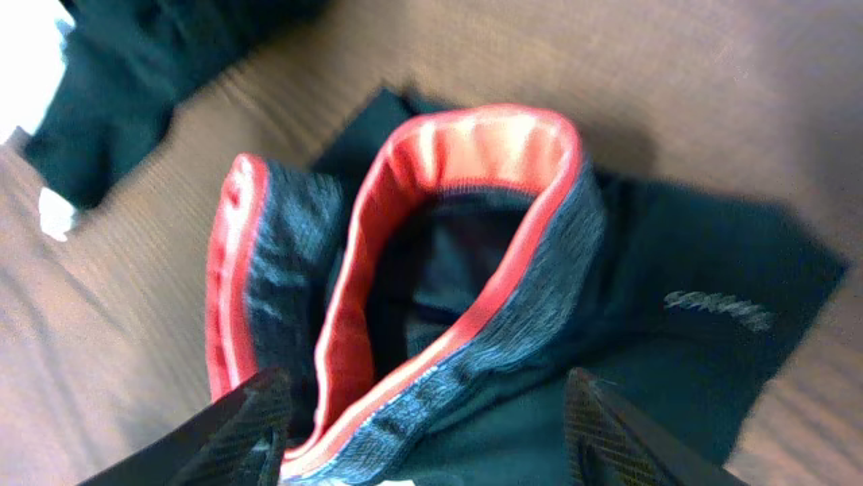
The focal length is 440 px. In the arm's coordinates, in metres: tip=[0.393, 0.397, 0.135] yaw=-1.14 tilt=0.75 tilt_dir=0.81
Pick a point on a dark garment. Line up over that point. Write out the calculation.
Dark garment: at (149, 46)
Where the gripper would land: (511, 378)
Gap right in the image ≈ -0.264 m
Gap up in the image ≈ 0.237 m
Image right, in the arm's axes = (cos(yaw), sin(yaw)) = (cos(-1.14), sin(-1.14)) = (0.418, -0.909)
Image up, in the arm's axes = (-sin(yaw), cos(yaw)) = (0.909, 0.418)
Move = gap right × image right + gap up × image up = -0.264 × (0.418, -0.909) + 0.237 × (0.909, 0.418) = (0.105, 0.339) m
Target = tip + move = (0.393, 0.397) + (0.105, 0.339) = (0.498, 0.736) m
Length of the move = √(0.105² + 0.339²) = 0.355 m
Already lined up (within 0.02 m)? 0.355 ≥ 0.02, so no
